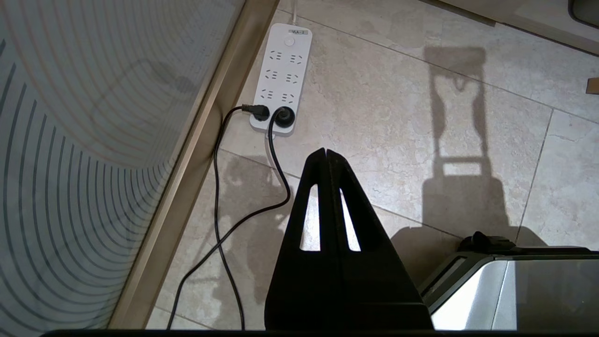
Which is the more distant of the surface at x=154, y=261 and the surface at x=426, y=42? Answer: surface at x=426, y=42
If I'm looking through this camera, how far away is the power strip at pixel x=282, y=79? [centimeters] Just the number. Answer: 60.3
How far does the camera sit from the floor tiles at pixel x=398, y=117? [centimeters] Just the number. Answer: 63.0
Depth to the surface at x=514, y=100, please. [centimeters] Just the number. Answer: 63.7
